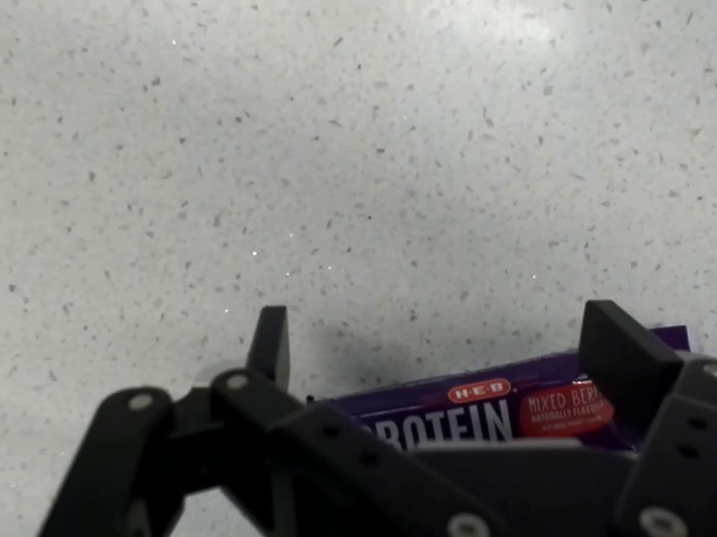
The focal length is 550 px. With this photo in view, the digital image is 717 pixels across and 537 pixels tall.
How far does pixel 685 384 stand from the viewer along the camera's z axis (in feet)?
0.361

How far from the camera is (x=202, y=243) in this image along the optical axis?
0.200 m

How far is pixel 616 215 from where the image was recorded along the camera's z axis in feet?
0.658

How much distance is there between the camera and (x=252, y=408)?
0.102m

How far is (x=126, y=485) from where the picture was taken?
0.083 metres

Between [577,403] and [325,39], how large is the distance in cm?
15.4

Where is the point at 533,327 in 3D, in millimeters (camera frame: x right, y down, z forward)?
(66, 22, 209)

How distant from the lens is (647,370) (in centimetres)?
12.8

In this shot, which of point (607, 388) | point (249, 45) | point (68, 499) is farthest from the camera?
point (249, 45)

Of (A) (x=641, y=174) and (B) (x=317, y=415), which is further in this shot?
(A) (x=641, y=174)

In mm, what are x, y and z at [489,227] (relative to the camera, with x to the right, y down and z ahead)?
(47, -15, 200)

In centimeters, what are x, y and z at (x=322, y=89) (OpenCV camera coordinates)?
(-1.3, -6.2, 18.9)

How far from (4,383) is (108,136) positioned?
108mm

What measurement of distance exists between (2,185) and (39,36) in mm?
55

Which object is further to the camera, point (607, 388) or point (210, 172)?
point (210, 172)

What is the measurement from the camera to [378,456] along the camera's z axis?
83mm

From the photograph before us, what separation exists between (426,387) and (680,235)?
10.7 centimetres

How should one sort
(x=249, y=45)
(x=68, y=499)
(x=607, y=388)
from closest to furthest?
(x=68, y=499) < (x=607, y=388) < (x=249, y=45)

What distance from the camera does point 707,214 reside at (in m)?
0.201

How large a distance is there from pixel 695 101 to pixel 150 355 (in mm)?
217

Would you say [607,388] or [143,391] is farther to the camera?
[607,388]

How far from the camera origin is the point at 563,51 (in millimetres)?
188

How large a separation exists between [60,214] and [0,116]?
3.9 centimetres
